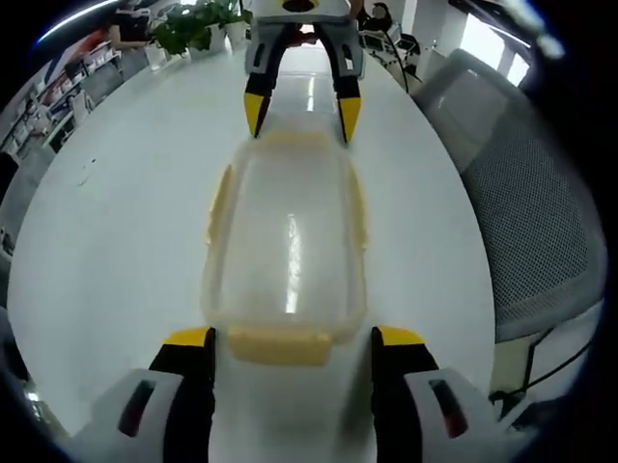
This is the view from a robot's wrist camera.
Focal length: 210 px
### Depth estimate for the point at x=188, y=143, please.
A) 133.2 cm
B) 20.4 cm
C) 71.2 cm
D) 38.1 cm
B

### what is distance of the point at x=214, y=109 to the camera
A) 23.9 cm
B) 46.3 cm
A

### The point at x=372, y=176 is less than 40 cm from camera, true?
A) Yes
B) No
A

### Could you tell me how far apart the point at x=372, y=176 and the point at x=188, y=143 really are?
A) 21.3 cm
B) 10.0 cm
A

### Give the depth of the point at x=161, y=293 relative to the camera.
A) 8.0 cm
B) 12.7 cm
B

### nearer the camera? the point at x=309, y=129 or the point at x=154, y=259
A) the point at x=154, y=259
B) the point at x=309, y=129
A

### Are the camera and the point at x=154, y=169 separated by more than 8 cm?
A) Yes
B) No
A

